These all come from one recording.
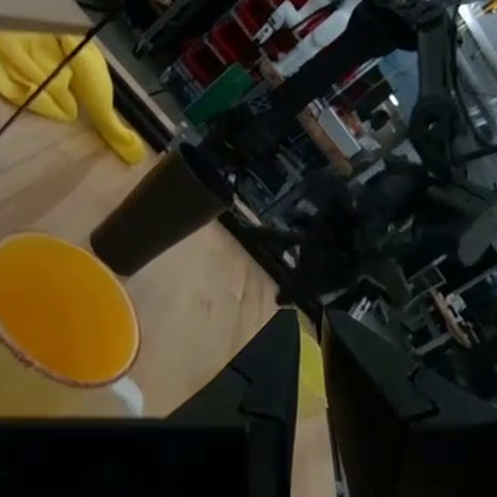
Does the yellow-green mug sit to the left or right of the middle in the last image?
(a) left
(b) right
a
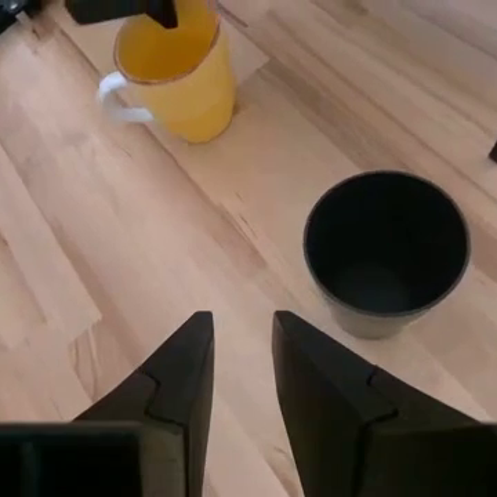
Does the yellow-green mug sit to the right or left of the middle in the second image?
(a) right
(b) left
b
